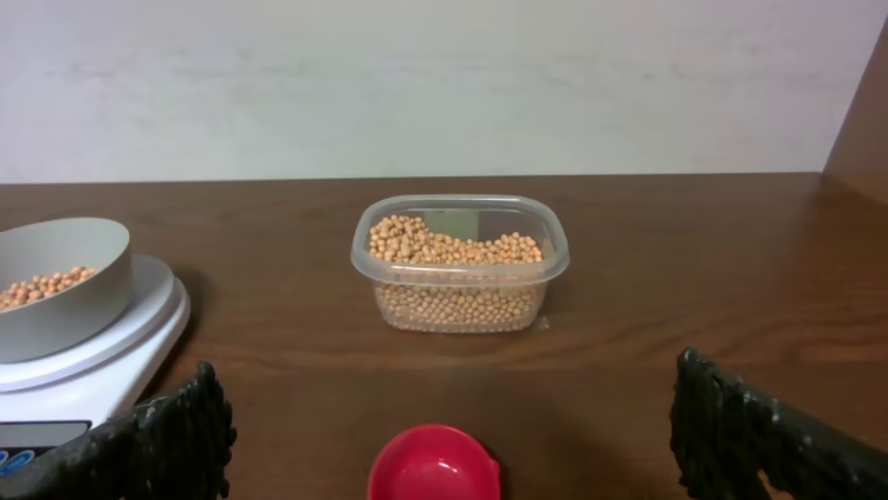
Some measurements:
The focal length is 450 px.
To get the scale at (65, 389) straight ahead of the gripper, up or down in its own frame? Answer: down
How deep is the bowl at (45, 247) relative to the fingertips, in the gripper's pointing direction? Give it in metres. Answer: 0.229 metres
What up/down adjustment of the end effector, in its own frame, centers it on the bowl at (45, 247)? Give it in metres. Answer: down by 0.067 metres
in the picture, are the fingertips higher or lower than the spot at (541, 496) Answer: higher
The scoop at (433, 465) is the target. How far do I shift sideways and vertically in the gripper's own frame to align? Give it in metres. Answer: left by 0.004 metres / down by 0.130 metres
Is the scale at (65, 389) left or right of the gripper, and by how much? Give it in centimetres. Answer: left by 23.4 centimetres
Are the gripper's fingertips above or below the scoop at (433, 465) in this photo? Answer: above
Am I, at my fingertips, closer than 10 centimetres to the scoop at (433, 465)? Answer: nope
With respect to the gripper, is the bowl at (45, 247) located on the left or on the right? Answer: left
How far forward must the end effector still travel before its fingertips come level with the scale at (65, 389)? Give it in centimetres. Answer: 14.3 centimetres
